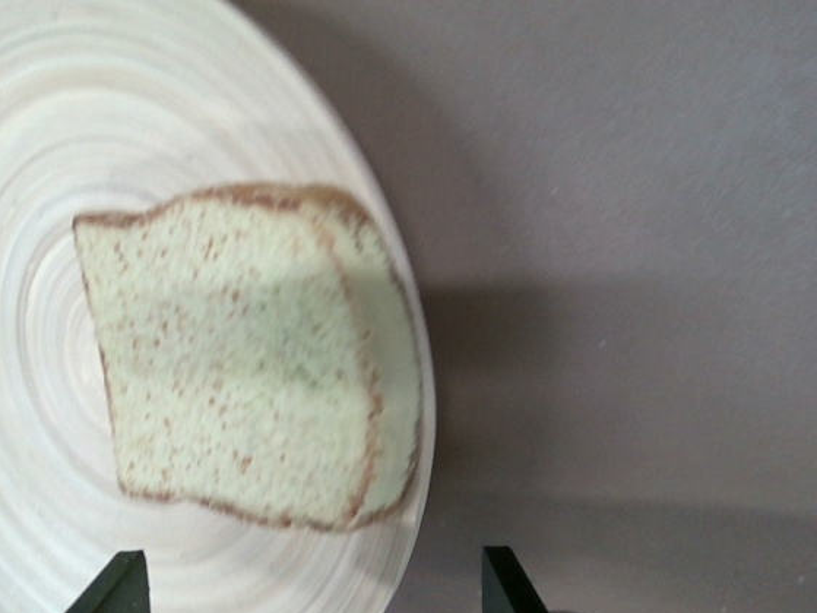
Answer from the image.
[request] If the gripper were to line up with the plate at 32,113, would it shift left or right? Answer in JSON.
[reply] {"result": "left"}
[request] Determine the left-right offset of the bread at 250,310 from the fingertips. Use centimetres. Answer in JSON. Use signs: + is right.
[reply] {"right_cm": -2.2}
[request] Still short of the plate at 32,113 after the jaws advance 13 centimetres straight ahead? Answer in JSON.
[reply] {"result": false}
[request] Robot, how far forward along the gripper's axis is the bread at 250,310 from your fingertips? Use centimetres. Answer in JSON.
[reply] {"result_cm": 2.9}
